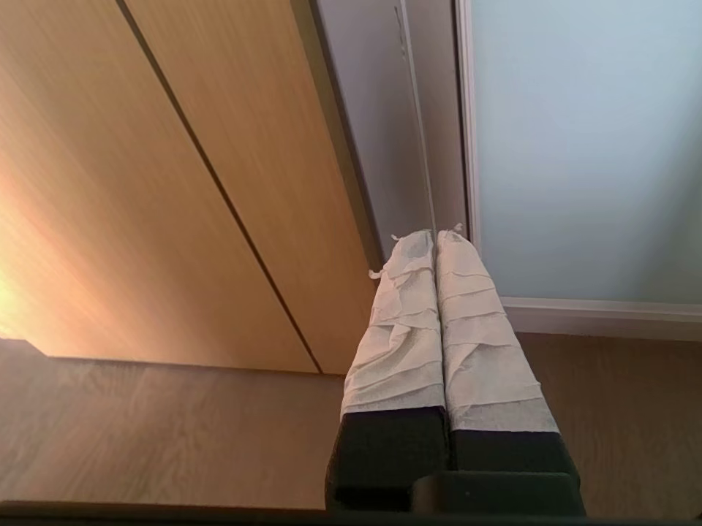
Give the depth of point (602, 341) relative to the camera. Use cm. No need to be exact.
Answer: 84 cm
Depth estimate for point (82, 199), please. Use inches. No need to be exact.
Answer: 25 in
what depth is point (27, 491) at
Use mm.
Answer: 893 mm
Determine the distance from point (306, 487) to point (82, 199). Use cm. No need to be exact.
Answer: 54 cm
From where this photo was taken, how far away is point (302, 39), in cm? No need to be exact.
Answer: 41 cm
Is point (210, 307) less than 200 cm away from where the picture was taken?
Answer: yes
